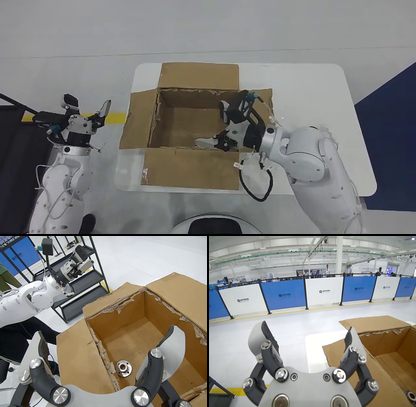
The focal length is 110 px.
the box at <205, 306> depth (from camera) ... 10 inches.
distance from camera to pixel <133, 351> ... 16 inches.
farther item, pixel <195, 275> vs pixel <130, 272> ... Pixel <130, 272>.
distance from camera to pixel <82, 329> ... 14 inches.
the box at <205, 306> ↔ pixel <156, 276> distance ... 63 inches.
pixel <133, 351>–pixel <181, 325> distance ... 8 inches.
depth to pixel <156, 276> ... 64 inches.
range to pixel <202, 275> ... 53 inches.
